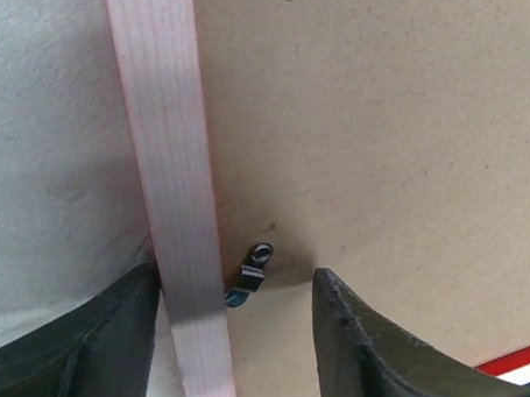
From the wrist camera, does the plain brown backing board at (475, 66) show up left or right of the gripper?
right
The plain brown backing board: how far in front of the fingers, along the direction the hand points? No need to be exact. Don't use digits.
two inches
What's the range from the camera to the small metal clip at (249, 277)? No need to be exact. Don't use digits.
six inches
